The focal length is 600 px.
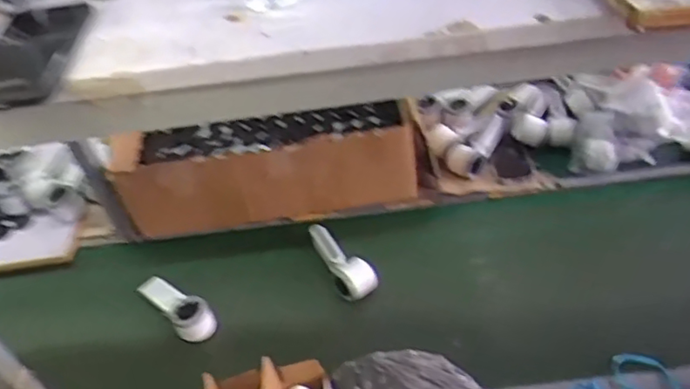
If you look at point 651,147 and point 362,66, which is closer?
point 362,66

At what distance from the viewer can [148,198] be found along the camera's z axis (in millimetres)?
1185

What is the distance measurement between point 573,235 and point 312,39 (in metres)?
0.942

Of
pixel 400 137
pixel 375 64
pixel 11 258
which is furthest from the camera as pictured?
pixel 11 258

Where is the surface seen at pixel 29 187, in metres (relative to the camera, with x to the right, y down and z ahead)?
(-0.687, -0.014, 1.328)

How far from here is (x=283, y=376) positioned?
73.7cm

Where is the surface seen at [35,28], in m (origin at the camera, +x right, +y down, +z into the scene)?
(-0.317, -0.170, 0.627)

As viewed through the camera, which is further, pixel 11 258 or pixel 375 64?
pixel 11 258

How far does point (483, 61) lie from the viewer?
1.694 feet

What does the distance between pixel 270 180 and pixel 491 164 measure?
501 millimetres

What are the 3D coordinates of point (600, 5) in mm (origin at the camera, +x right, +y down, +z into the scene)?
(211, -155, 488)

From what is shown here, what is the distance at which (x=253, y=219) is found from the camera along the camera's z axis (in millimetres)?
1246

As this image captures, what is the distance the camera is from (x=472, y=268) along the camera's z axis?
4.075ft

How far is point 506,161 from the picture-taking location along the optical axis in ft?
4.540

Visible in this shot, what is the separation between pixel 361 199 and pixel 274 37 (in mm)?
761

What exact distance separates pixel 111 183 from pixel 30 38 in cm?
54.9

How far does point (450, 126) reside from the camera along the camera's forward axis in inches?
54.46

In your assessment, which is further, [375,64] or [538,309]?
[538,309]

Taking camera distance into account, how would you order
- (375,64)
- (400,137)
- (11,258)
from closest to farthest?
(375,64) < (400,137) < (11,258)

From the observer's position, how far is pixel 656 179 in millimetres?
1330

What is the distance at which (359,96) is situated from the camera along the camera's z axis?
53.8 cm

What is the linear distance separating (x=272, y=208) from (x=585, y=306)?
68.2 cm

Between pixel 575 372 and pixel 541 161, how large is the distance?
45.7cm
